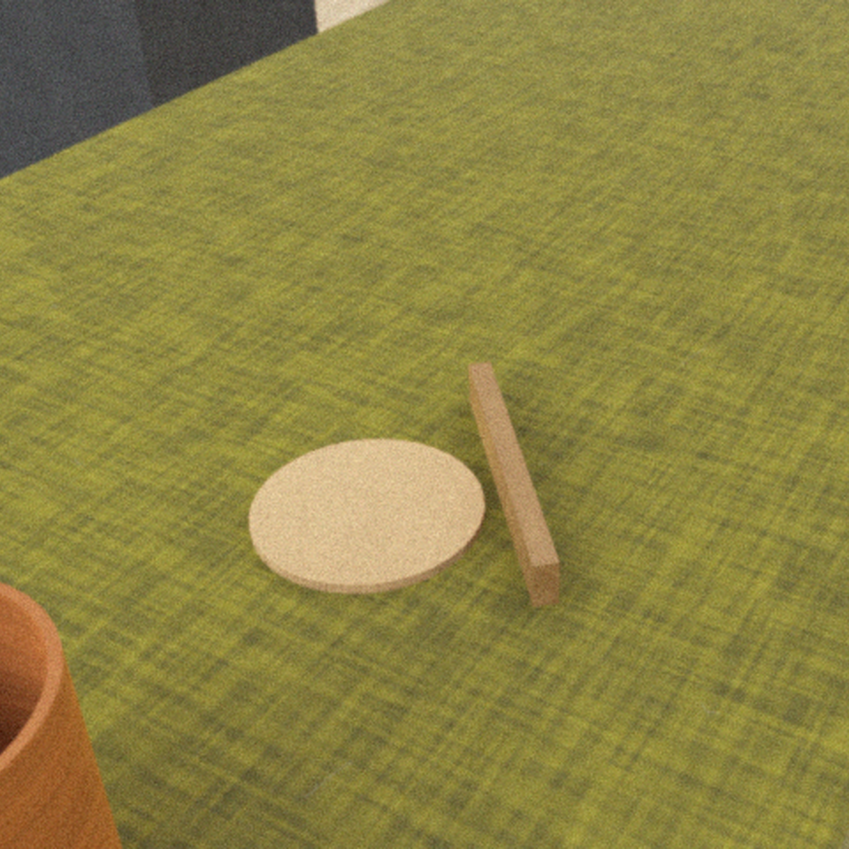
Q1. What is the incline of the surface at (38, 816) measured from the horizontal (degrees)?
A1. 90 deg

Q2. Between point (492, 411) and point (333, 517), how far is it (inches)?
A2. 3.0 inches

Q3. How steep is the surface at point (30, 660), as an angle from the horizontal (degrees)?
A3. 90 deg

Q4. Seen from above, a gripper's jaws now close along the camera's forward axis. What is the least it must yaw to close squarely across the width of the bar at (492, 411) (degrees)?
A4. 82 deg

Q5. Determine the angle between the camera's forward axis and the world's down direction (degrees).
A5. 56 deg

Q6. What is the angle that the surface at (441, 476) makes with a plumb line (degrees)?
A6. 90 deg

